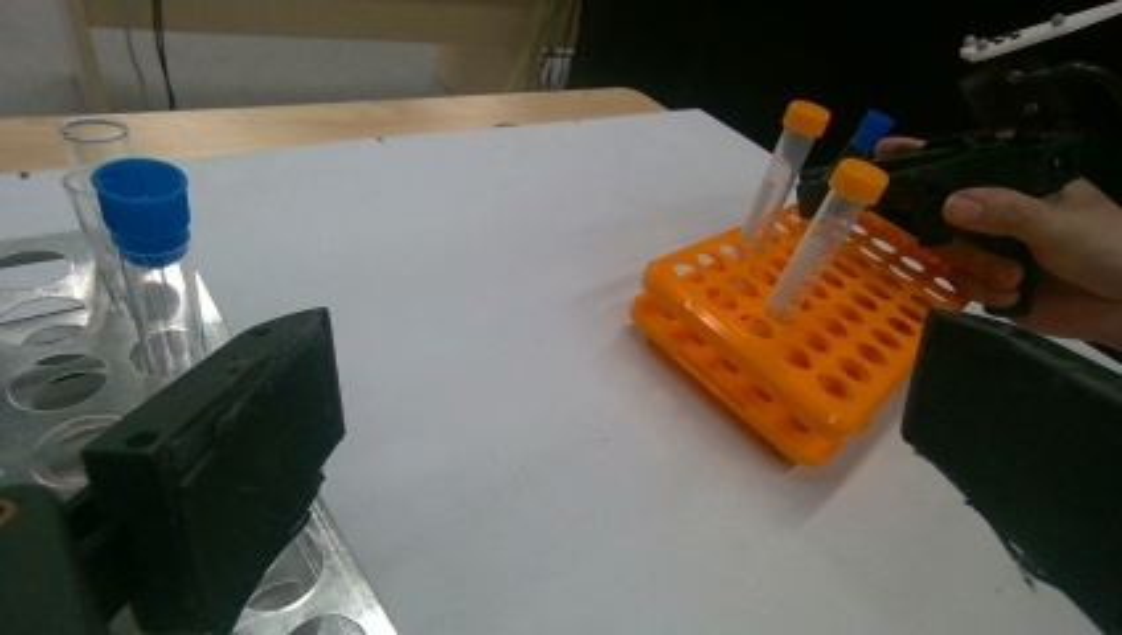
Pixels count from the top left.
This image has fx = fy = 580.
Q: Which is nearer to the camera, would you say: the smooth blue plastic cap located at 138,183 or the small tube located at 858,178? Answer in a sentence.
A: The smooth blue plastic cap sits closer.
Q: Checking: how far is the orange rack from my camera right now? Tell me briefly.
A: Somewhere near 260 mm.
Q: length the smooth blue plastic cap located at 138,183 please
Tell me briefly.
A: Somewhere around 22 mm.
